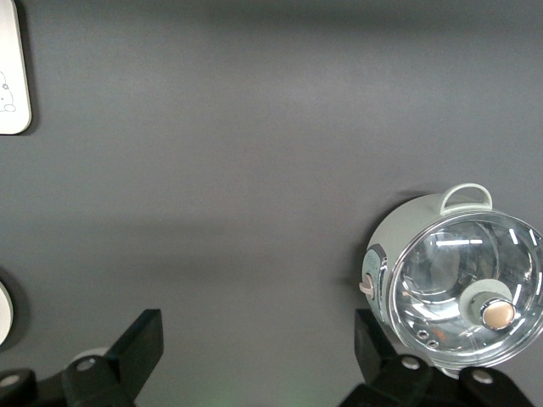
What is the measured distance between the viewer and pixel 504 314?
1.358 ft

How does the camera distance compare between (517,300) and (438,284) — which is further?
(438,284)

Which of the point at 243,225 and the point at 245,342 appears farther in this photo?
the point at 245,342

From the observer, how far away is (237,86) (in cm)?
52.6

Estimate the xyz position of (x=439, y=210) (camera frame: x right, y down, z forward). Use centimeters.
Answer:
(23.7, 0.8, 46.7)

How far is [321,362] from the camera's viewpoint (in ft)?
2.07

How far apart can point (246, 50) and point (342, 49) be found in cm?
15.1

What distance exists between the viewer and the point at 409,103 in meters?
0.53

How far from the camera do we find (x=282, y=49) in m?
0.51

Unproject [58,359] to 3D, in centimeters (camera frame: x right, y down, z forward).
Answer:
(-41.7, 30.0, 62.9)

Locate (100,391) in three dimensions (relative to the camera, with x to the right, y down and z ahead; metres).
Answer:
(-0.049, 0.053, 0.092)

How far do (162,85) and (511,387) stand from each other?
0.56 m

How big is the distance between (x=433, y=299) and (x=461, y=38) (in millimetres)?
431

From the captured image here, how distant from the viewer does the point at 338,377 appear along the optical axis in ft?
2.09

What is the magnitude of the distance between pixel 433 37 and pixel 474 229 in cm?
31.5

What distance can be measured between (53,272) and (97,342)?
157mm

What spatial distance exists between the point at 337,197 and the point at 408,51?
0.848 feet

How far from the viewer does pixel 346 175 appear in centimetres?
55.6

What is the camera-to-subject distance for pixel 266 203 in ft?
1.86

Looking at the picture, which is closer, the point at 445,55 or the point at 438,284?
the point at 445,55

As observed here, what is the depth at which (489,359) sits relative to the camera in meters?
0.48
